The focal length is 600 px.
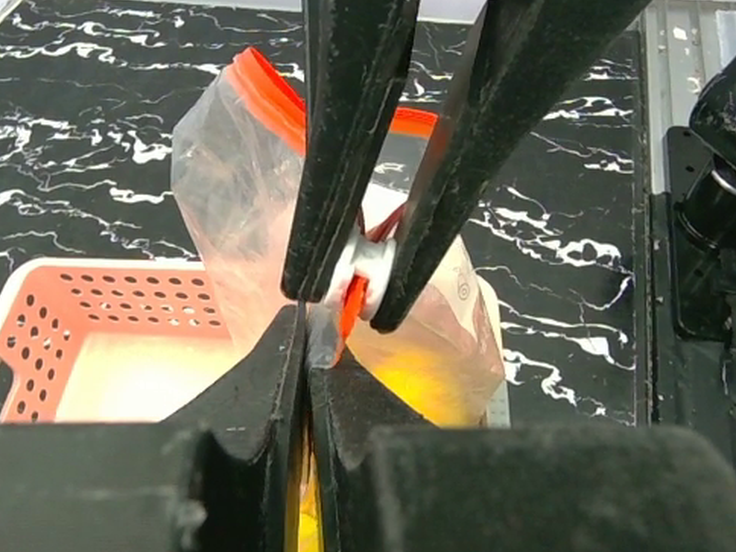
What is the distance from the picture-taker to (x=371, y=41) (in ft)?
0.270

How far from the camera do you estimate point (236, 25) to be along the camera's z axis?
63.6 centimetres

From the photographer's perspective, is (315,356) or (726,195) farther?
(726,195)

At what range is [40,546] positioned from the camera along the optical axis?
2.9 centimetres

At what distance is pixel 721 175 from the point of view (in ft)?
1.317

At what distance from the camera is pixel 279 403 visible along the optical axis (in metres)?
0.088

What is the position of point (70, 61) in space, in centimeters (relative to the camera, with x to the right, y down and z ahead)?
(-32.4, -23.4, 61.2)

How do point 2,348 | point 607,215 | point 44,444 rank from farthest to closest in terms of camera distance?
point 607,215 > point 2,348 > point 44,444

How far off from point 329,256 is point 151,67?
0.584m

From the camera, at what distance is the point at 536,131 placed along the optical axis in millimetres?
527

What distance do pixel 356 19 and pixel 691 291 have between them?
41.3cm

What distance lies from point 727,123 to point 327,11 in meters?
0.359

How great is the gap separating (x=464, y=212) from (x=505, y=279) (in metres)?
0.357

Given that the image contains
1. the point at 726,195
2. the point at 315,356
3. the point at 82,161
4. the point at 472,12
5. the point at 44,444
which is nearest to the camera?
the point at 44,444

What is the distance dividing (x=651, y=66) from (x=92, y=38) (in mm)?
584

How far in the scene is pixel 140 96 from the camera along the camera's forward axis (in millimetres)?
573

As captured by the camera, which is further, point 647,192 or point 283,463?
point 647,192

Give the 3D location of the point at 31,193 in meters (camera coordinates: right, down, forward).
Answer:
(-0.301, -0.073, 0.504)

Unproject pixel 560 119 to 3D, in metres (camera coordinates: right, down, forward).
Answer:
(0.168, -0.138, 0.534)

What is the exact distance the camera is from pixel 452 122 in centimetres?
9.5

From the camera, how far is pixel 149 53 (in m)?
0.613

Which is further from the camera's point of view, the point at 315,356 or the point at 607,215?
the point at 607,215

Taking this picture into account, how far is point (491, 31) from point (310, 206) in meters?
0.039
